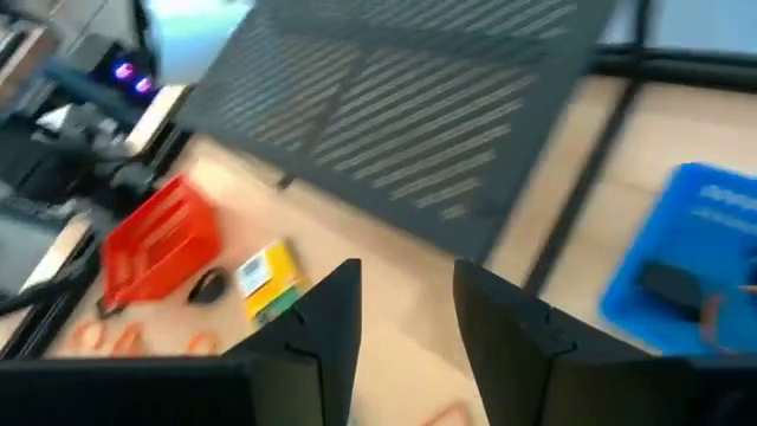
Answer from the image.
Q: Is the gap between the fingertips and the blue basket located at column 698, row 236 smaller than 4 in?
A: No
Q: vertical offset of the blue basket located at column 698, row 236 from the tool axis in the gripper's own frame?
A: 2.1 in down
